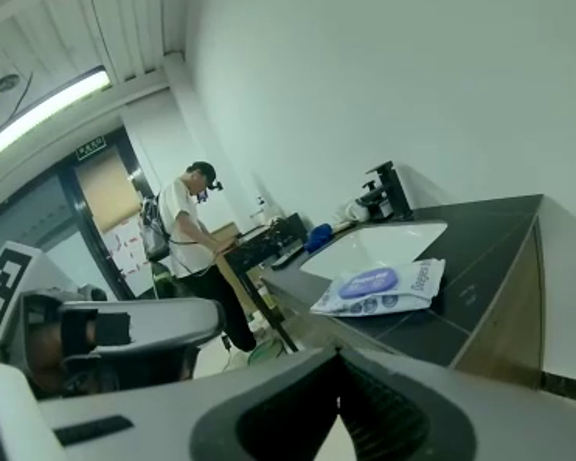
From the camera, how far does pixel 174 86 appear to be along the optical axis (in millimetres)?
2215

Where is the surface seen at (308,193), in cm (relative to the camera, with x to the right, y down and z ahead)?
(10.2, -19.6, 122.3)

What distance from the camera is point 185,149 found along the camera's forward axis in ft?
8.142

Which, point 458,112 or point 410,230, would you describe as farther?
point 410,230

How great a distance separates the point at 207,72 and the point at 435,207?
6.608 ft

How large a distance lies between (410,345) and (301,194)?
1120 mm

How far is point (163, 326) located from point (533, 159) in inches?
24.17

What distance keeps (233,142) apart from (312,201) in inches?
42.62

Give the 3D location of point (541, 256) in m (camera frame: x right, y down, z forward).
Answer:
(0.551, 0.058, 0.332)

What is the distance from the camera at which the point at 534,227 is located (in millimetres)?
286

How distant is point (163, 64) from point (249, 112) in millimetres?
1693

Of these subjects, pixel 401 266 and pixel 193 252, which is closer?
pixel 401 266

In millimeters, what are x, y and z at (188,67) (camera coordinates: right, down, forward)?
(-1098, -1672, 2177)

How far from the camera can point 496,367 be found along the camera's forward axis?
24.9 centimetres

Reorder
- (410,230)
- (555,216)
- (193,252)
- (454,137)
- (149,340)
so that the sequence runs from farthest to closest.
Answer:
1. (193,252)
2. (410,230)
3. (454,137)
4. (555,216)
5. (149,340)

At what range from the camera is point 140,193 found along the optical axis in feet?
8.248

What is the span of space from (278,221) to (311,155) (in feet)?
1.596

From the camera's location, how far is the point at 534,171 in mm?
307

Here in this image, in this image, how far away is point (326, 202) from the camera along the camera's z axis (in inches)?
43.68

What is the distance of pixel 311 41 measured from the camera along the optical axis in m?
0.695

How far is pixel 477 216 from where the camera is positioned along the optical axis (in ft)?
1.320

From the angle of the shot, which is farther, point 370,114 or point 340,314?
point 370,114

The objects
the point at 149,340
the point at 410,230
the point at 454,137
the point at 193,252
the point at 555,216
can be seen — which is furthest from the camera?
the point at 193,252
